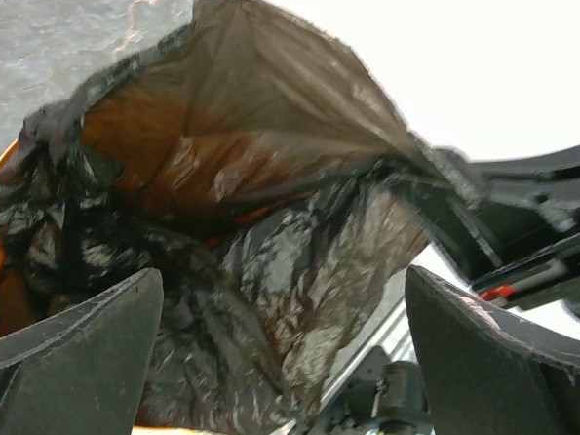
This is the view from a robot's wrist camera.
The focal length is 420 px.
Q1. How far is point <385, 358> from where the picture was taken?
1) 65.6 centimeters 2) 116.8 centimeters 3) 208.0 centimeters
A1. 1

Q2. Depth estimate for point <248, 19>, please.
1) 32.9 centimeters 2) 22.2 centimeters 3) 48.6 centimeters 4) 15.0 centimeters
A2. 2

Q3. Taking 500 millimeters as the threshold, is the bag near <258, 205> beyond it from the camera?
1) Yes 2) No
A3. 2

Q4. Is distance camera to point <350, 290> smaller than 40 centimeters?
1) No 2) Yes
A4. 2

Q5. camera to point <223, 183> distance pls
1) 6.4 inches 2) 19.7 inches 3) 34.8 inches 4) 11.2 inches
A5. 4

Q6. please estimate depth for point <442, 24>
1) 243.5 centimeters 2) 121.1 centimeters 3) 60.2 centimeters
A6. 3

